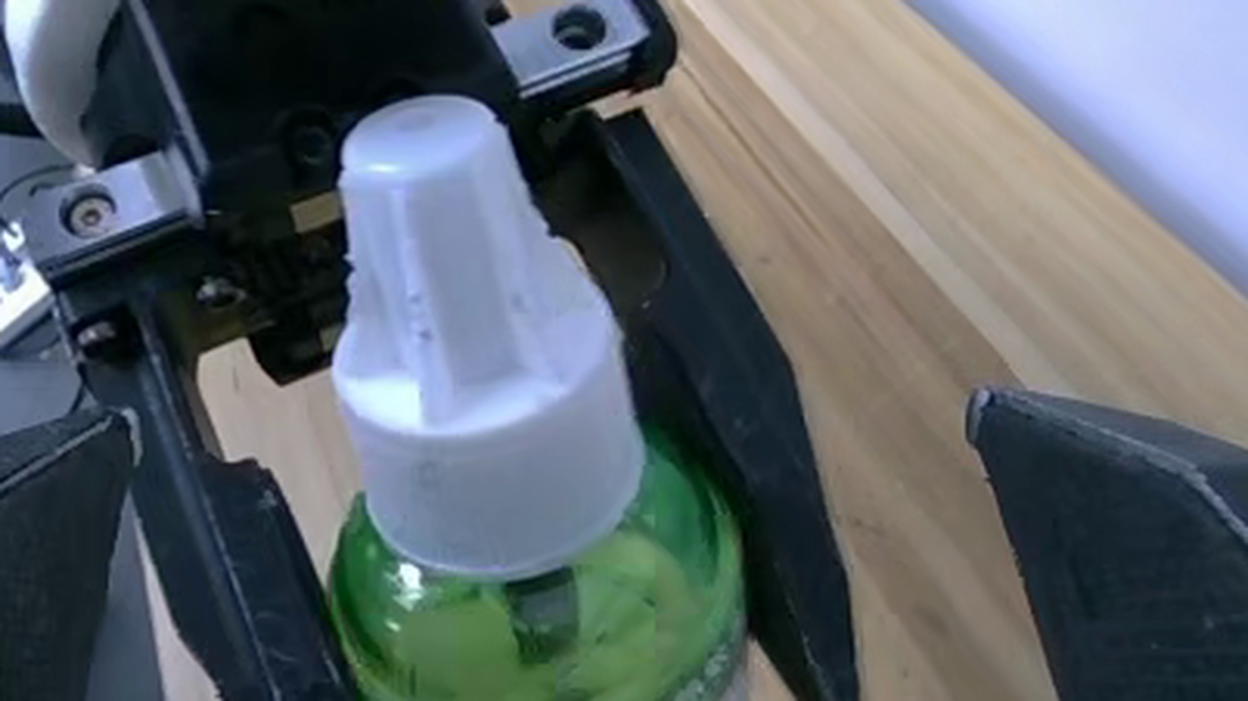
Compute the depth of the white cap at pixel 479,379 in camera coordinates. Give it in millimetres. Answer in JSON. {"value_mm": 99}
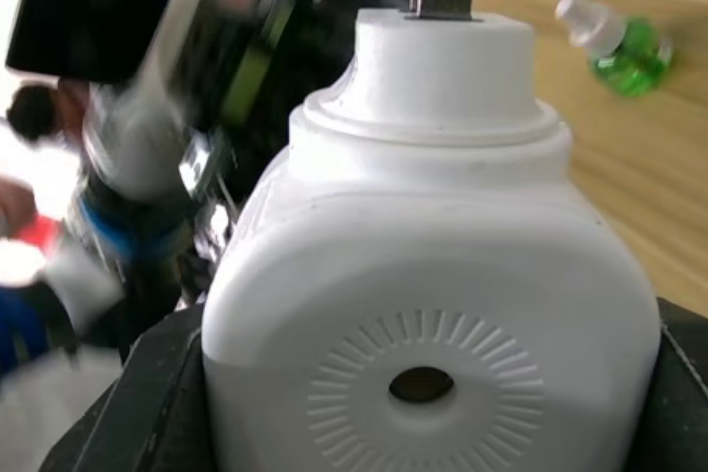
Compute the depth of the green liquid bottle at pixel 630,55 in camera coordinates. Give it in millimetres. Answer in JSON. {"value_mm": 364}
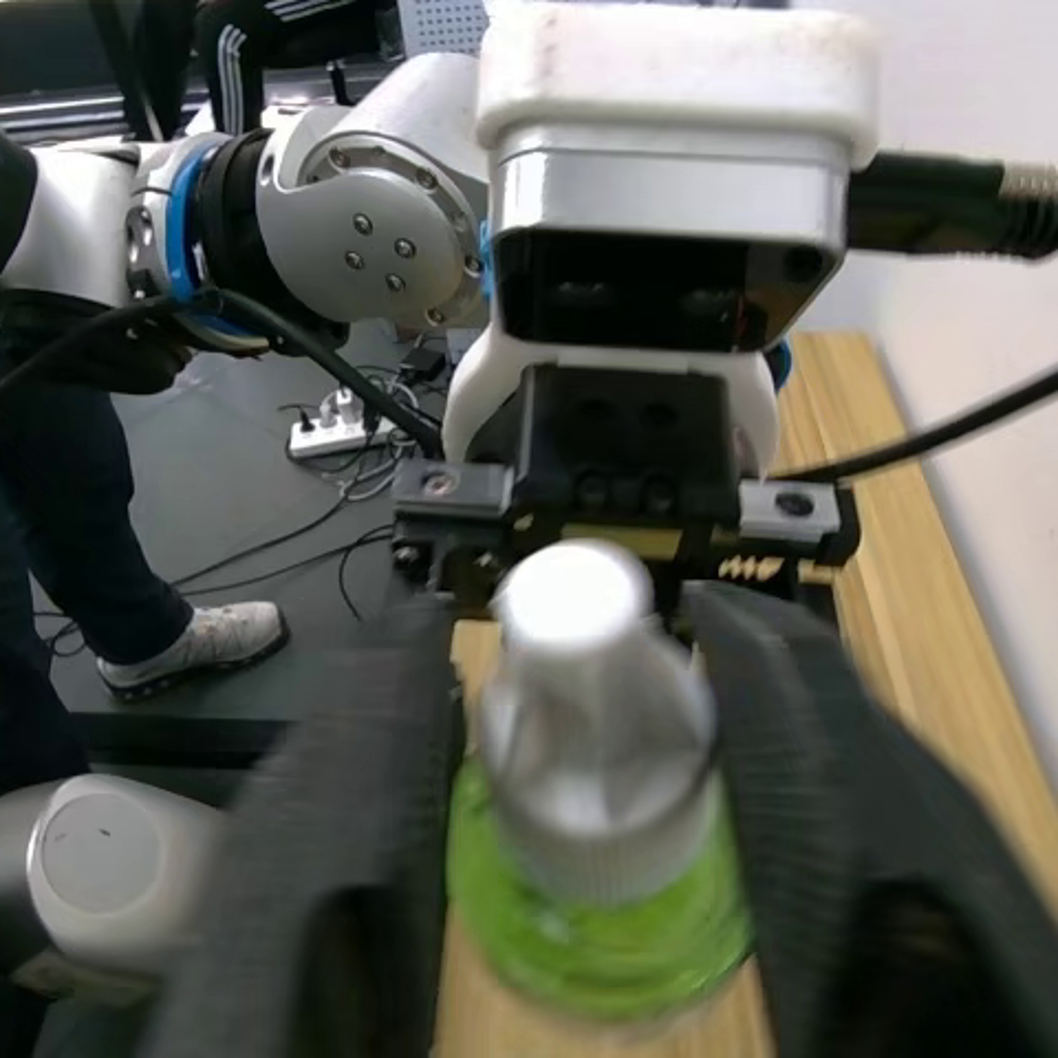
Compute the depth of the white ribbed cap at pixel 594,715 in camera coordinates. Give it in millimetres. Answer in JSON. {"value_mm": 83}
